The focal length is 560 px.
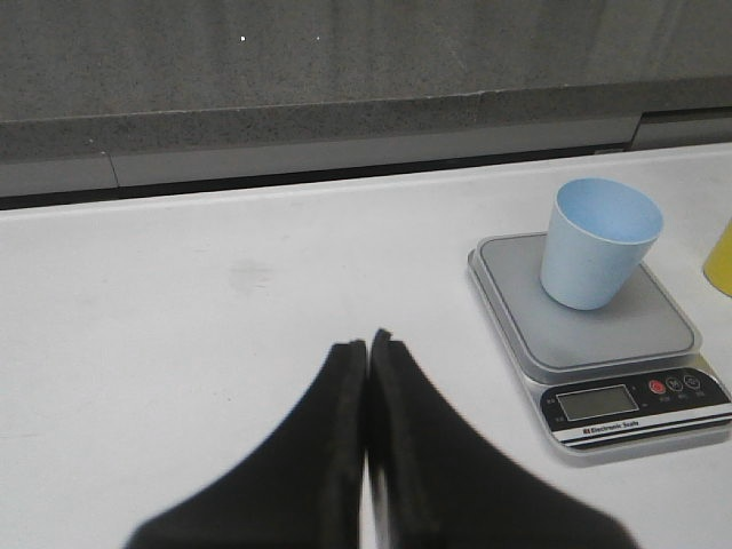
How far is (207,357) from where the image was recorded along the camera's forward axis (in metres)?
0.438

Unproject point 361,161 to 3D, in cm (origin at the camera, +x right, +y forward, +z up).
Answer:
(-0.5, 62.2, 9.7)

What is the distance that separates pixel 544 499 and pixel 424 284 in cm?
44.6

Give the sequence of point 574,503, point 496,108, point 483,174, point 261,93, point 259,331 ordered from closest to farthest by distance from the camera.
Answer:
1. point 574,503
2. point 259,331
3. point 261,93
4. point 496,108
5. point 483,174

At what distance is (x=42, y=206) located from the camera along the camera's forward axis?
57.2 cm

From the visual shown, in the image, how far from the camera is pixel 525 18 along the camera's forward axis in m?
0.742

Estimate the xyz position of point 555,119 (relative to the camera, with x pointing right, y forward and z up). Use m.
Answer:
(0.212, 0.634, 0.146)

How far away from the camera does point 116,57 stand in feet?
1.948

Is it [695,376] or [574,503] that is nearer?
[574,503]

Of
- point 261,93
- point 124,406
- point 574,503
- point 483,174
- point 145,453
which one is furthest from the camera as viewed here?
point 483,174

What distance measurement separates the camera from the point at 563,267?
0.421 metres

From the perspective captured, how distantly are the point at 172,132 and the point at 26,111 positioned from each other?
0.124m

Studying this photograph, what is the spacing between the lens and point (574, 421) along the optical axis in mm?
391

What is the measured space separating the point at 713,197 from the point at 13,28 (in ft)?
2.647

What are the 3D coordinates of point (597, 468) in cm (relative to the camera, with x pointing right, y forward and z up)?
(15.7, 38.4, -14.9)

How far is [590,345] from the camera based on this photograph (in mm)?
419

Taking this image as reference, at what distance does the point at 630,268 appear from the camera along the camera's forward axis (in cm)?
40.4

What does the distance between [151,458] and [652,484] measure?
334 millimetres

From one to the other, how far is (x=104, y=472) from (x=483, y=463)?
1.209ft

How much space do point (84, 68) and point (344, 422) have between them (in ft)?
1.969

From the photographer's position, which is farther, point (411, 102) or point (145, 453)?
point (411, 102)

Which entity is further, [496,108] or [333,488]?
[496,108]

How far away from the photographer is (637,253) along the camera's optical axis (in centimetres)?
39.1
